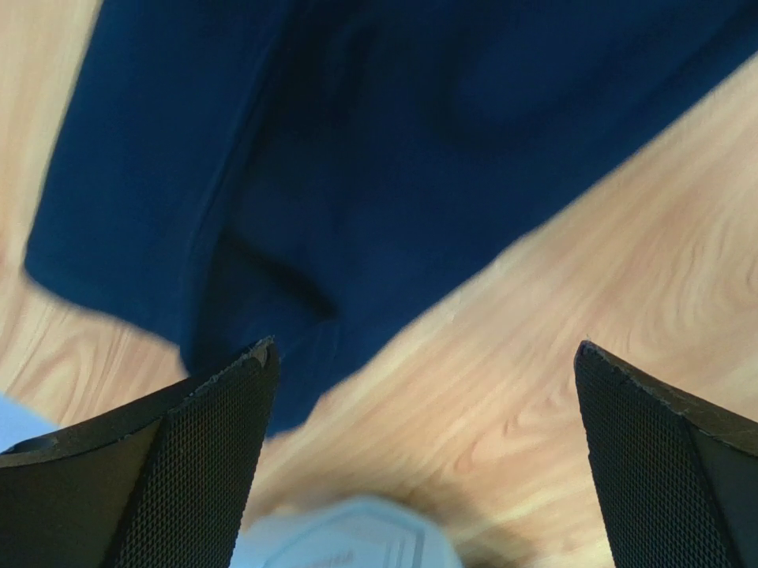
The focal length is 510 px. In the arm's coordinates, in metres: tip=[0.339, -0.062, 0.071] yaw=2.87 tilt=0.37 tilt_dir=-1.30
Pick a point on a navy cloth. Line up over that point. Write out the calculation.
Navy cloth: at (316, 148)
Where the gripper would land: (459, 249)
Error right in the picture ≈ -0.056 m
Error up in the picture ≈ 0.037 m
Picture right, in the arm's axes = (cos(yaw), sin(yaw)) = (cos(2.87), sin(2.87)) = (-0.963, 0.268)
Picture up, in the arm's axes = (-sin(yaw), cos(yaw)) = (-0.268, -0.963)
Move = error right × picture right + error up × picture up = -0.056 × (-0.963, 0.268) + 0.037 × (-0.268, -0.963) = (0.044, -0.051) m
Goal = tip + move = (0.339, -0.062) + (0.044, -0.051) = (0.383, -0.113) m
Distance to move = √(0.044² + (-0.051)²) = 0.067 m
Lined up to begin with (within 0.02 m)? 0.067 ≥ 0.02, so no
